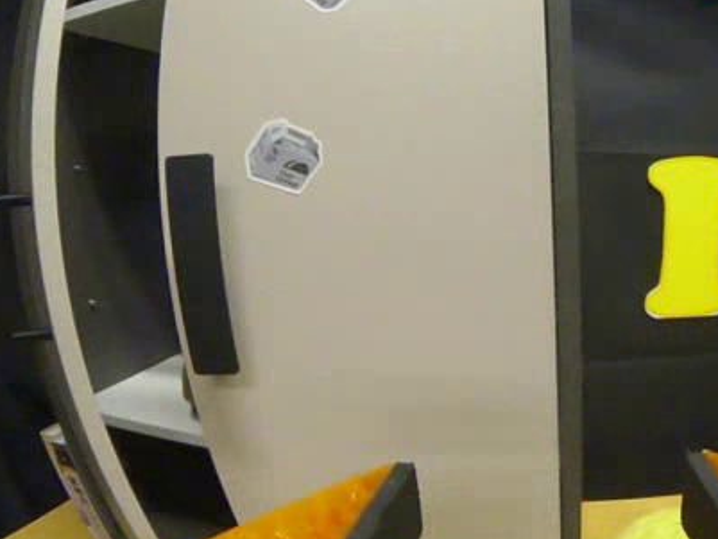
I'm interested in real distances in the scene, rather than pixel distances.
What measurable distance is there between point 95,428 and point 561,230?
553 mm

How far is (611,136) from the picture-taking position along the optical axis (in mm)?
821

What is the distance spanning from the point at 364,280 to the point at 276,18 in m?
0.201

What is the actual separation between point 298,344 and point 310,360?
0.015 m

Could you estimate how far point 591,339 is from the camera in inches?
35.65

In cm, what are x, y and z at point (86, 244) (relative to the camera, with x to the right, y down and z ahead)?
(-32.1, -2.2, 60.7)

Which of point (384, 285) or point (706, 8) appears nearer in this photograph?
point (384, 285)

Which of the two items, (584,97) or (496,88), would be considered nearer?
(496,88)

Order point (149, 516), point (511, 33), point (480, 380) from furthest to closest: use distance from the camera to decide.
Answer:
point (149, 516), point (480, 380), point (511, 33)

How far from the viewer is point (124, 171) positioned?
2.184ft

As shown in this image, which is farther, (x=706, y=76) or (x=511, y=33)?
(x=706, y=76)

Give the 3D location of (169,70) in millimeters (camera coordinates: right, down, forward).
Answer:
(-139, -144, 356)

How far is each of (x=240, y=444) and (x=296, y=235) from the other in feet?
0.610

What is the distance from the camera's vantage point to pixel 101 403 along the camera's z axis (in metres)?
0.587

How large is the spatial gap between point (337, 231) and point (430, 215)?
6.0 centimetres

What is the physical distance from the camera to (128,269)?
0.678m

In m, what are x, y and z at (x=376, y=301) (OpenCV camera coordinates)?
(0.011, 0.024, 0.370)

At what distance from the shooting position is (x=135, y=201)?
69.0 centimetres

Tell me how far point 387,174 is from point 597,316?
0.679m

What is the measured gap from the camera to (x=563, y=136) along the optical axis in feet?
1.092

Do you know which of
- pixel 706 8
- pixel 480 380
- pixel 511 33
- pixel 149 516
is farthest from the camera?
pixel 706 8

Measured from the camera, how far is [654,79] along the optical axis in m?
0.779

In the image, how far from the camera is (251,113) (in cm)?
35.5
